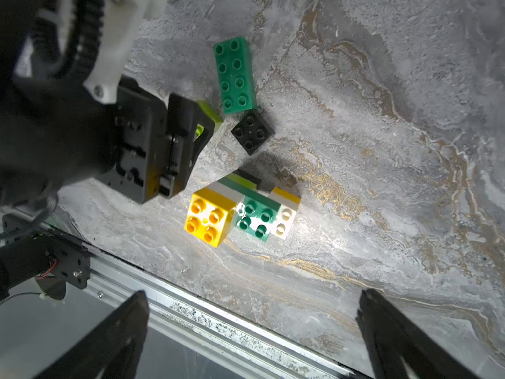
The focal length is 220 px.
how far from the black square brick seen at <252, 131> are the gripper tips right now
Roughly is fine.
approx. 16cm
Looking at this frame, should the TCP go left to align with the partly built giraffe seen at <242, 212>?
yep
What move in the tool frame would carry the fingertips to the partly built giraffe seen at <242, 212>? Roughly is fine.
2cm to the left, then 3cm down, then 10cm forward
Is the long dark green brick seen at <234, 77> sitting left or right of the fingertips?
left
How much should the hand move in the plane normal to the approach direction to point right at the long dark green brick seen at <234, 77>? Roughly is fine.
3cm to the left, then 7cm up
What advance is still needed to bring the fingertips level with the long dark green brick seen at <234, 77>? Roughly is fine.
approx. 18cm
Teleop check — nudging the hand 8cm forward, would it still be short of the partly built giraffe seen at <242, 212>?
yep
